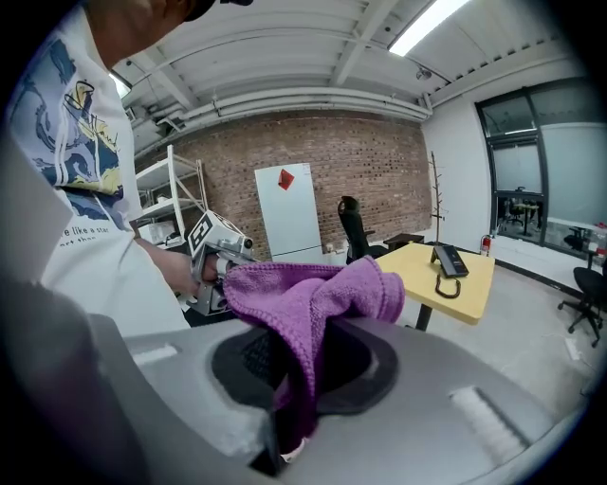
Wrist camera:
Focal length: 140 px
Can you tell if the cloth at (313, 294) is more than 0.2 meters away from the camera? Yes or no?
No

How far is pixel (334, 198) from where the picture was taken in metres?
~1.95 meters

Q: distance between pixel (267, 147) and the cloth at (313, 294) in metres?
~2.06 meters

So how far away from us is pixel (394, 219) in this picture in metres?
~2.18 meters

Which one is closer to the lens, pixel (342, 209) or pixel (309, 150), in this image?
Pixel (342, 209)

